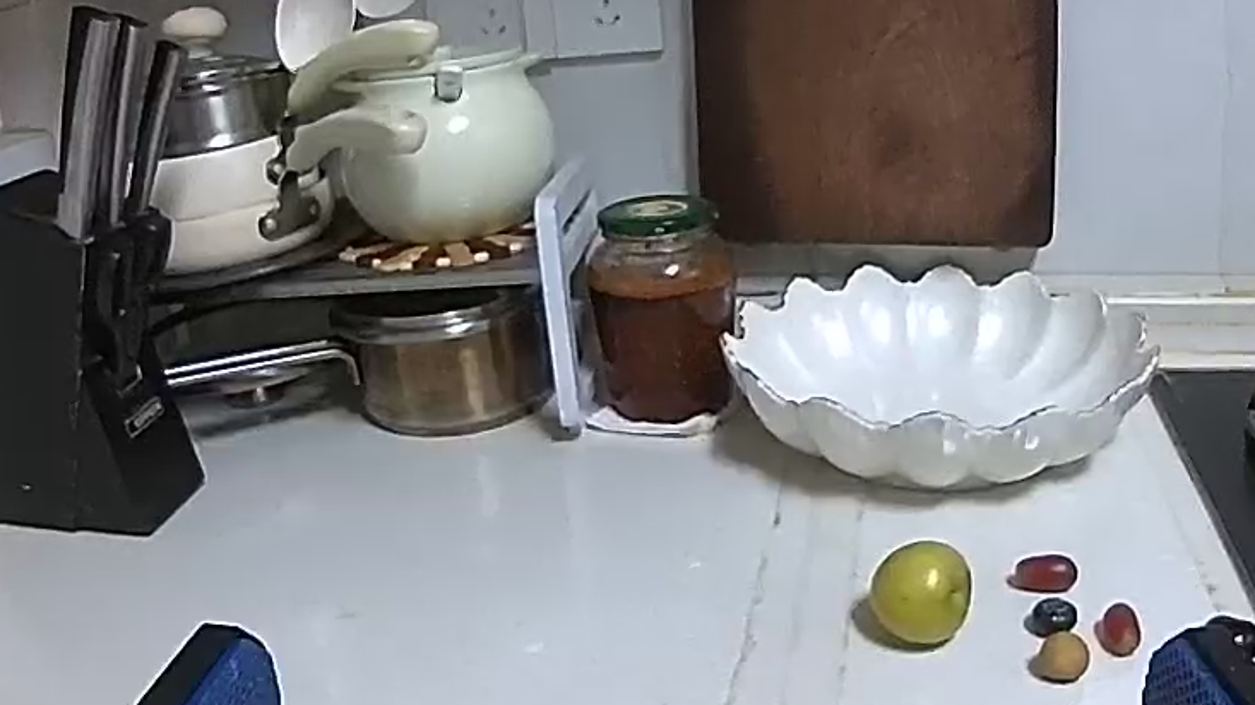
If some code reports x(the knife block at <71, 425>) > x(the jar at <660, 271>) for this photo, which way across the image, right or left, does its x-axis run?
(a) left (b) right
a
Calling sorted(objects, key=lambda o: o.y) on pixel coordinates with y pointing down, which is last, the knife block at <71, 425> or the jar?
(a) the jar (b) the knife block
b
If the jar is nudged a bit to the left in the camera view, does the horizontal gap between it and the knife block at <71, 425> shrink?
(a) yes (b) no
a
If the camera wanted to lean toward the white scalloped bowl at <937, 385>, which way would it lean, left or right?
(a) left (b) right
b
